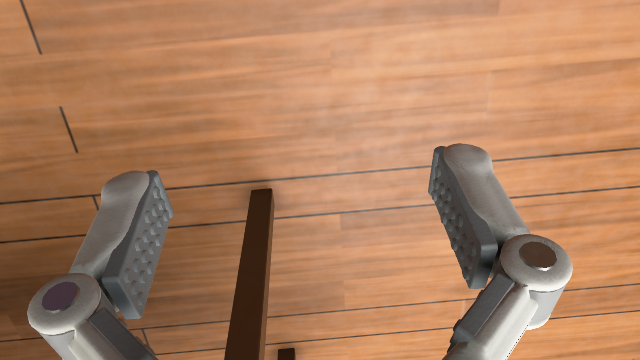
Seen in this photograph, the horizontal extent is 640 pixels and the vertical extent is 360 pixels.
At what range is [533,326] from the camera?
0.09m

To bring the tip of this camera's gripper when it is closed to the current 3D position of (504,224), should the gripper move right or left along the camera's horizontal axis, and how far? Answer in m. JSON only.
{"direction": "right", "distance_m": 0.044}

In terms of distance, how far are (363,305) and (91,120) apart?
3.001 ft

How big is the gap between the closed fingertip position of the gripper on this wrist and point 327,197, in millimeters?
1073

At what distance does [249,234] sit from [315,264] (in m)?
0.36

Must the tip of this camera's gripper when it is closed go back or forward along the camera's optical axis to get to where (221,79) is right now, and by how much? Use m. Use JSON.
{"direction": "forward", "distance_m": 0.905}

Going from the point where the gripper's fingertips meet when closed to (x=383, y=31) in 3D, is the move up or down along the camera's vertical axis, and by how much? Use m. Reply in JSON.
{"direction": "up", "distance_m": 0.327}

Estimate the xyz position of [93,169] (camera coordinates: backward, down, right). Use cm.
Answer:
(-111.7, -2.6, -56.2)

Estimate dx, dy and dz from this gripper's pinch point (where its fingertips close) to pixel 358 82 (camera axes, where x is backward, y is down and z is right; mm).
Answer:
(-925, -226, 95)

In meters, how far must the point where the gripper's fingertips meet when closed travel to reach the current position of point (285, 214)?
1.10

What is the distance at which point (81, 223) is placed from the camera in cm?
119.1

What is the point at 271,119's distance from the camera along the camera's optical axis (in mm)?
1078

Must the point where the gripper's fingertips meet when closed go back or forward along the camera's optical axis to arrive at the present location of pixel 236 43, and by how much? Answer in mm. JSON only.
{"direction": "forward", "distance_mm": 868}

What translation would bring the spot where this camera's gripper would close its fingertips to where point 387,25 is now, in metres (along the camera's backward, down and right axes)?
(-0.866, -0.338, 0.154)

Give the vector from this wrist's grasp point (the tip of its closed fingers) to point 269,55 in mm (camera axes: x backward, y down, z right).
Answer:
(-884, -278, -107)

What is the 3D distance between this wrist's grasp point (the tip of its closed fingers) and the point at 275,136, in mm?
990

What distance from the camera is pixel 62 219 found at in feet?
3.88

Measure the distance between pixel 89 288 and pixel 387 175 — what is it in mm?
1104

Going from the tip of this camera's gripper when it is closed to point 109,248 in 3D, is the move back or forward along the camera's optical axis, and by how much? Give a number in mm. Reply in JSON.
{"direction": "back", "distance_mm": 26}

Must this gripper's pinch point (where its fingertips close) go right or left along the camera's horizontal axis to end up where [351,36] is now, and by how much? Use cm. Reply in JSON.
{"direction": "right", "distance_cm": 7.5}
